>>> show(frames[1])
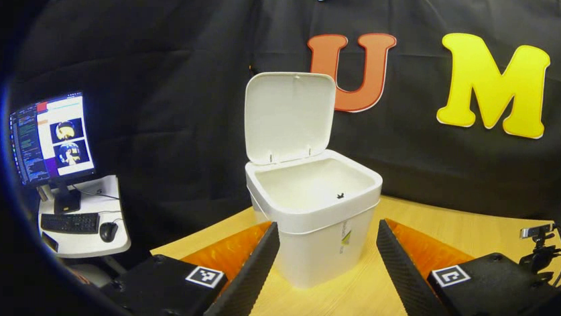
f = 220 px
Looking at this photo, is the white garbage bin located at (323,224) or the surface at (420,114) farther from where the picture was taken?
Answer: I'd go with the surface at (420,114).
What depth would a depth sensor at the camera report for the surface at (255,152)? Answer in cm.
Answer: 41.1 centimeters or so.
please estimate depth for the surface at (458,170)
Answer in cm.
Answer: It's roughly 46.9 centimeters from the lens.
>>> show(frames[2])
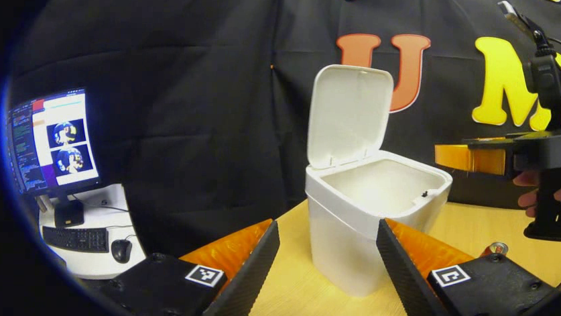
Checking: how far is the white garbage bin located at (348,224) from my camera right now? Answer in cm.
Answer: Around 26.6 centimeters.
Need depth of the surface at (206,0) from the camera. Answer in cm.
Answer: 56.2 centimeters from the camera.
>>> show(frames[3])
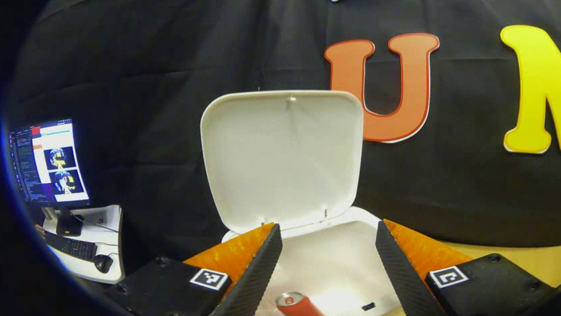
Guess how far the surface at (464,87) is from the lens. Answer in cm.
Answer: It's 28.6 centimeters away.
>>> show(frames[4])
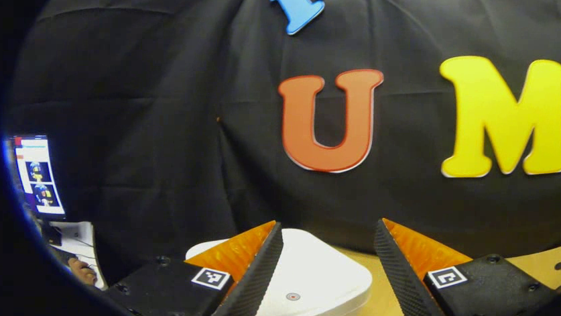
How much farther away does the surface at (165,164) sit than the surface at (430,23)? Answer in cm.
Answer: About 40.5 centimeters further away.
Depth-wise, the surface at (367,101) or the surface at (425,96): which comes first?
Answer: The surface at (425,96).
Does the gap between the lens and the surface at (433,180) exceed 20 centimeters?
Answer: yes
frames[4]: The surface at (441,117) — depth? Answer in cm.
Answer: I'd say 34.8 centimeters.
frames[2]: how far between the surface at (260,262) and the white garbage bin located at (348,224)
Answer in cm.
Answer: Around 18.8 centimeters.
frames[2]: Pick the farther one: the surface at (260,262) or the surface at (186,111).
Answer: The surface at (186,111) is further away.
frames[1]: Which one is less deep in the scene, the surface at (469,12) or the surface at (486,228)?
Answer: The surface at (469,12) is closer to the camera.
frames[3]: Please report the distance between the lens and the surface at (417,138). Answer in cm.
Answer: Approximately 40.2 centimeters.
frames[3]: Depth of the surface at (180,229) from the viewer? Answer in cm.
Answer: About 77.4 centimeters.
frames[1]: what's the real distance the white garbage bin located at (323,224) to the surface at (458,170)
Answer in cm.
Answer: Straight line: 48.9 centimeters.
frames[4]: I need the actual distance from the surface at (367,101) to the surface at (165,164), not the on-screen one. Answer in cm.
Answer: About 71.4 centimeters, straight-line.
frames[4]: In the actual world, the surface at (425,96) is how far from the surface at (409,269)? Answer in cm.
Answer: Estimated: 43.8 centimeters.
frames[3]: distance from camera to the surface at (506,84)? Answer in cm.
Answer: 20.7 centimeters, roughly.
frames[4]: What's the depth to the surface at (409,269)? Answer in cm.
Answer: Depth: 7.5 centimeters.
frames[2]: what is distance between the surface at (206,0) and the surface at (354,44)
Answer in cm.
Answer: Somewhere around 59.7 centimeters.
